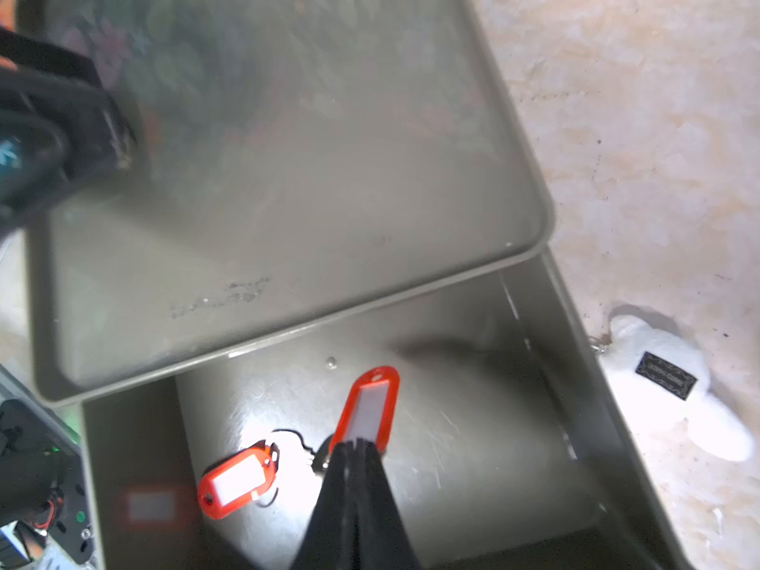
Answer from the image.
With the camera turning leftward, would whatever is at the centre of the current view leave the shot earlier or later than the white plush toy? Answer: later
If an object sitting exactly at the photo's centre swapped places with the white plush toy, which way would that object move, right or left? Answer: right
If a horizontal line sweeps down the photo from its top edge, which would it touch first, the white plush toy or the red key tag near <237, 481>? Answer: the white plush toy
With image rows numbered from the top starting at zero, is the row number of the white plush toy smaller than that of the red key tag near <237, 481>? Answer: yes
